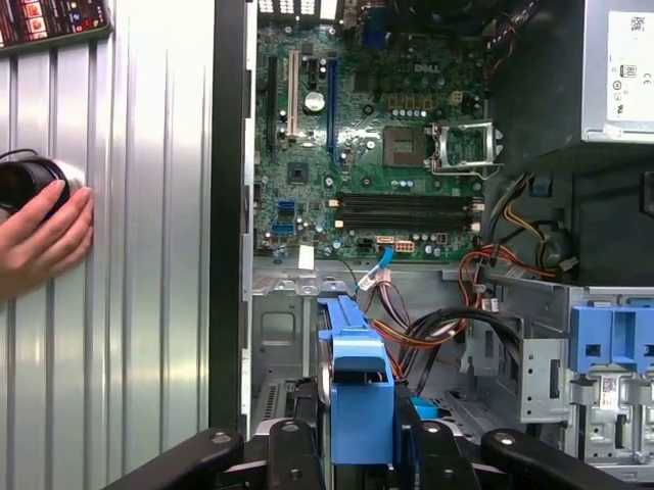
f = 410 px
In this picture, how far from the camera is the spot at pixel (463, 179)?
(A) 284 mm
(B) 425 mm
B

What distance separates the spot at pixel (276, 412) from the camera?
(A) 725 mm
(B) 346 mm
B

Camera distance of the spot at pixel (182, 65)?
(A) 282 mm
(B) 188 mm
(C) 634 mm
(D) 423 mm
D

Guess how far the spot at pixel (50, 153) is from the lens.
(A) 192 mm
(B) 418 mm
B

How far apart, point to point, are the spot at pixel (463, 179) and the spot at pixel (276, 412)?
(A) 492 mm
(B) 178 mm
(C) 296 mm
C

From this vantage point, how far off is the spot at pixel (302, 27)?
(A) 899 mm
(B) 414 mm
B

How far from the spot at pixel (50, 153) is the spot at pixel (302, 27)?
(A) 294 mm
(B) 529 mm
A

